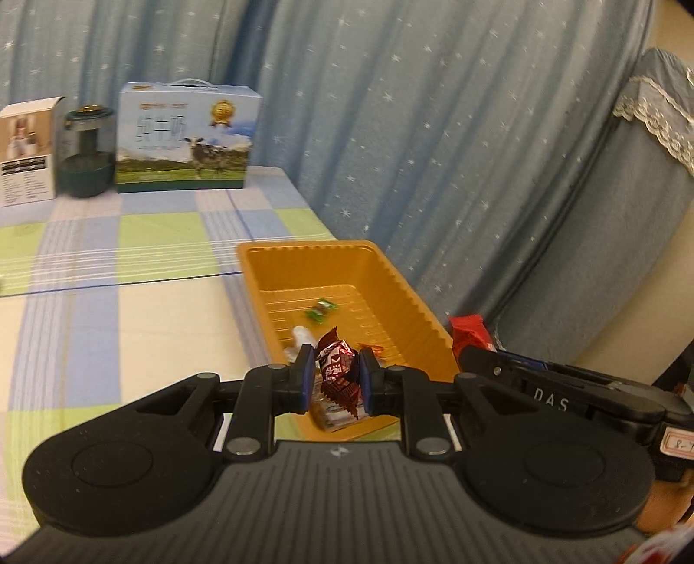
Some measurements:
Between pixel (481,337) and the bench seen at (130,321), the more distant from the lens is the bench seen at (130,321).
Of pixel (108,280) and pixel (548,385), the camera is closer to pixel (548,385).
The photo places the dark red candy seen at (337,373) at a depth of 14.1 centimetres.
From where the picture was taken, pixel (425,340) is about 39.4 centimetres away.
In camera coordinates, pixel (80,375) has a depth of 24.9 centimetres.
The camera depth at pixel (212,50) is 55.9 centimetres.
